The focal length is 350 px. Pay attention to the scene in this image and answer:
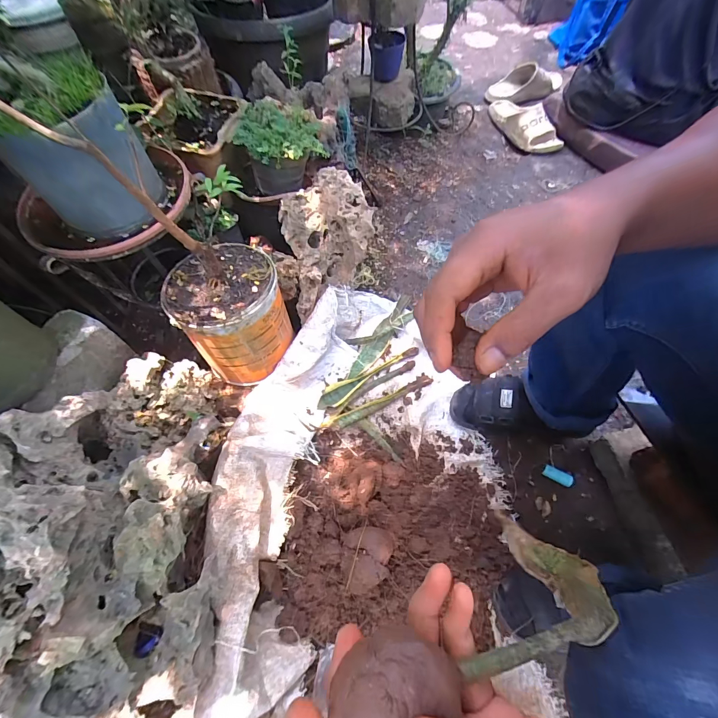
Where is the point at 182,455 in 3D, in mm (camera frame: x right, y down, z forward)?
(-245, 133, 490)

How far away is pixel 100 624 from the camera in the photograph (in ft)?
1.224

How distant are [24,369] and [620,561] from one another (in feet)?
3.175

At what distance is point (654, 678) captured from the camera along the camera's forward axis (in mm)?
213

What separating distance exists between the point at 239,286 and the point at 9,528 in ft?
1.270

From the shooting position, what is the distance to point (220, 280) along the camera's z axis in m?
0.564

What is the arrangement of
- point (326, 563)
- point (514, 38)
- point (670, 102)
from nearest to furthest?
point (326, 563), point (670, 102), point (514, 38)

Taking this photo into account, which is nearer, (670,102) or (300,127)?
(300,127)

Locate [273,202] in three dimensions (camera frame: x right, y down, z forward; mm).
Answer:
(-174, -318, 719)

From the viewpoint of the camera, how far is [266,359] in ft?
2.087

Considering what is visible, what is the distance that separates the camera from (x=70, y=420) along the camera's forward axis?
440mm

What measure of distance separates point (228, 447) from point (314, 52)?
44.02 inches

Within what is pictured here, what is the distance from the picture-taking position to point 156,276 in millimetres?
851

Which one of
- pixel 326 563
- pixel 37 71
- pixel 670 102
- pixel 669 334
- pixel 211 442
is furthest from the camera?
pixel 670 102

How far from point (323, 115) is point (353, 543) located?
2.947 feet

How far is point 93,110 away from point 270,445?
0.476 meters

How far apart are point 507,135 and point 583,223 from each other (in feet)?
4.126

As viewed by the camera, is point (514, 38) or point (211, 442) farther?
point (514, 38)

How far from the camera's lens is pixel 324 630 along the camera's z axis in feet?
1.718

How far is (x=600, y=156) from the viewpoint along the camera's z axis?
114.8 cm

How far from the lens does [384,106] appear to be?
3.084 feet

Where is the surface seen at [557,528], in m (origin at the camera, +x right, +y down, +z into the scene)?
(0.362, 0.309, 0.645)
